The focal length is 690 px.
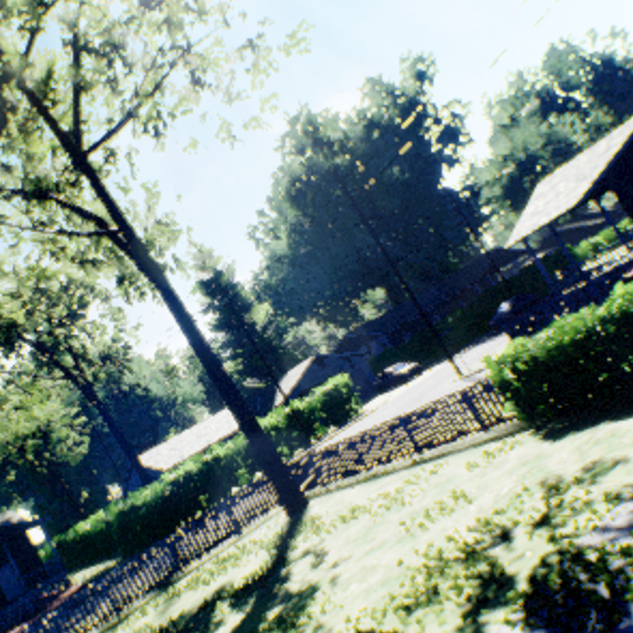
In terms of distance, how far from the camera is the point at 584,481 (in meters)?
10.5

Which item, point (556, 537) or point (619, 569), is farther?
point (556, 537)

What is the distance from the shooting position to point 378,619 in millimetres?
9165

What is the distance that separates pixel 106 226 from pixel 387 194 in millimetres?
53740

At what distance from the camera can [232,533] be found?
2351 cm

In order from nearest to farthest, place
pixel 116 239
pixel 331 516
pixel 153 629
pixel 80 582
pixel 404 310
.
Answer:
pixel 153 629, pixel 331 516, pixel 116 239, pixel 80 582, pixel 404 310

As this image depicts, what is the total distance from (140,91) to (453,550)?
60.7ft

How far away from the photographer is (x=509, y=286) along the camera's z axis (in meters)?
62.3

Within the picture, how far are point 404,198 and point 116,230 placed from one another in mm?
57589

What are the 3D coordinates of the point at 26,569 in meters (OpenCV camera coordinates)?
(-19.89, 17.41, 43.92)

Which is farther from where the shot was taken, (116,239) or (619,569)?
(116,239)

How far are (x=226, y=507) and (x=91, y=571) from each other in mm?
25359

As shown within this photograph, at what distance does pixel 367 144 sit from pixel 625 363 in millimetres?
68365

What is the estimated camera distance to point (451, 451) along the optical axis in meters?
18.0

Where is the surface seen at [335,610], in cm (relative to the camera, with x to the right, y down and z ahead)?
(25, 457, 1055)

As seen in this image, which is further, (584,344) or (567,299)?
(567,299)

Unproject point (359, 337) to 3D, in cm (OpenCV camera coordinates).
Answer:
(415, 254, 7579)

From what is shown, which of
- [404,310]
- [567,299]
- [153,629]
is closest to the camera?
[153,629]

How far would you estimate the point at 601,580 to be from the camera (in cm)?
726

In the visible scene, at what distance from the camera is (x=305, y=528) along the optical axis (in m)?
18.1

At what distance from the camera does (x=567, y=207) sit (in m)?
33.8

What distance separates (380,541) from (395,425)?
693 cm

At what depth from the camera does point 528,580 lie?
26.2ft
